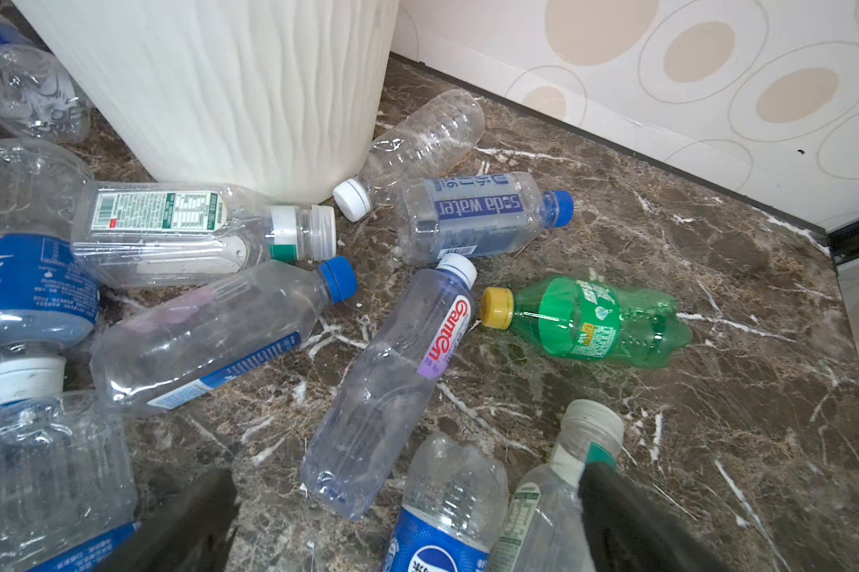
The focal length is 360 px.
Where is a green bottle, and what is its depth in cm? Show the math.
Position in the image: (583, 319)
Endpoints: (481, 304), (691, 337)
Apparent size = √((691 − 481)² + (337 − 304)²) = 213 px
Actual size ≈ 16.3 cm
Distance = focal length × actual size ÷ apparent size = 360 × 16.3 ÷ 213 = 27.5 cm
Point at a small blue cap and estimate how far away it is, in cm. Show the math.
Position in the image: (335, 269)
Endpoints: (331, 259), (348, 298)
Apparent size = √((348 − 331)² + (298 − 259)²) = 43 px
Actual size ≈ 2.9 cm
Distance = focal length × actual size ÷ apparent size = 360 × 2.9 ÷ 43 = 24.3 cm
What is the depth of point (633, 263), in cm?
36.7
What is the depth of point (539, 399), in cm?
29.3
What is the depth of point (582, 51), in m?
0.40
